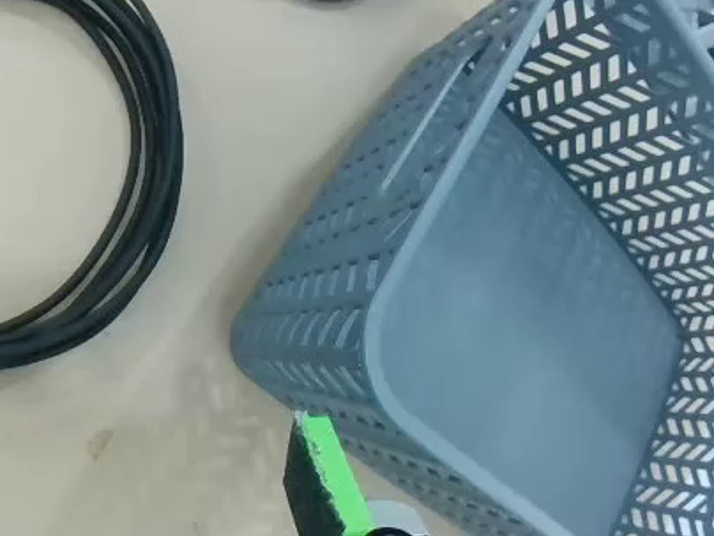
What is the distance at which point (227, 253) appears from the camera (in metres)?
0.25

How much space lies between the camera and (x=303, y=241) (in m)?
0.24

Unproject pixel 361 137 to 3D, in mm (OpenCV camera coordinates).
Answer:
(2, -53, 258)

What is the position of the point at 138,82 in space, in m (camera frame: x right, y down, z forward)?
(-0.093, -0.080, 0.259)

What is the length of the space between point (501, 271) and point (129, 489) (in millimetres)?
208

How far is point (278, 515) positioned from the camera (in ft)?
0.79

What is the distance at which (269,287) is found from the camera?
0.24 m

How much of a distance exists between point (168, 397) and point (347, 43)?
0.551 ft

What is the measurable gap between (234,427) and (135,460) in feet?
0.14

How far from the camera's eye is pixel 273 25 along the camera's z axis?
271 millimetres

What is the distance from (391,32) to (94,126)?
0.14m

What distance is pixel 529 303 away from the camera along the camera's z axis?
0.34 metres

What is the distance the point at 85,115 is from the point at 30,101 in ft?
0.10

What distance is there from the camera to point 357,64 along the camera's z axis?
0.887 feet

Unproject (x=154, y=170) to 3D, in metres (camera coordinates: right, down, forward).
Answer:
(-0.083, -0.040, 0.254)

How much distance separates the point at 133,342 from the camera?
9.68 inches

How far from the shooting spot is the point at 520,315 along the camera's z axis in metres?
0.33

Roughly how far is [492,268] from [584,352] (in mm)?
82
